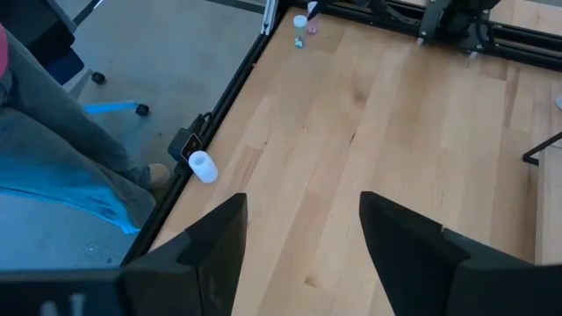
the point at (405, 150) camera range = 49.1 centimeters
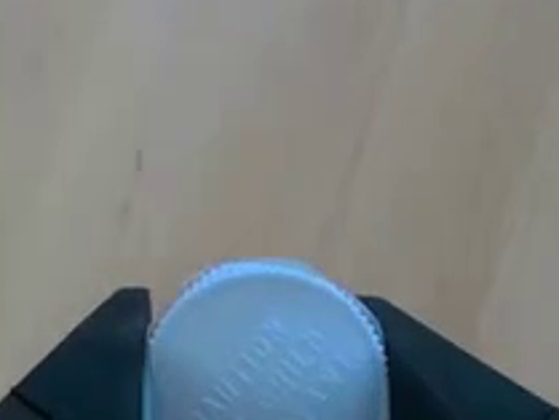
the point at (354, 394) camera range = 8.9 centimeters
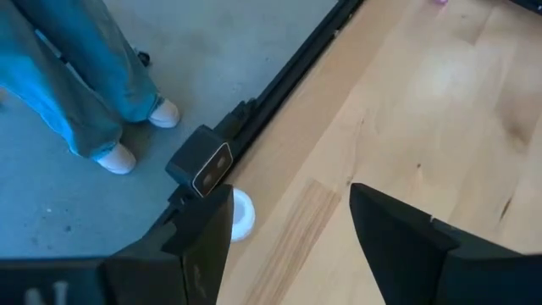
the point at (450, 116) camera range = 29.7 centimeters
